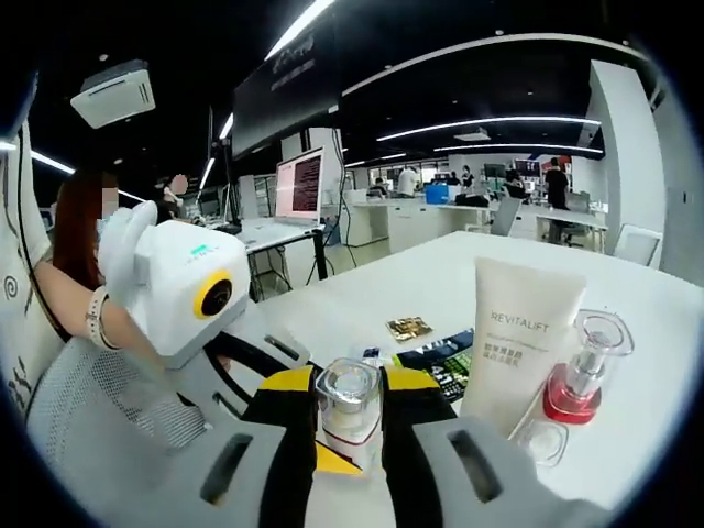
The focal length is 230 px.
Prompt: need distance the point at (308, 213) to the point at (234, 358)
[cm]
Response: about 59.5 cm

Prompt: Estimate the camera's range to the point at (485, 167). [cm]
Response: about 452.3 cm

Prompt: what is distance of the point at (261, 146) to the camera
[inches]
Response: about 26.8 in

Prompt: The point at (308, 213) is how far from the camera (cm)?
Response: about 68.9 cm

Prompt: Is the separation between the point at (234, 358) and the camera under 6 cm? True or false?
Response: false

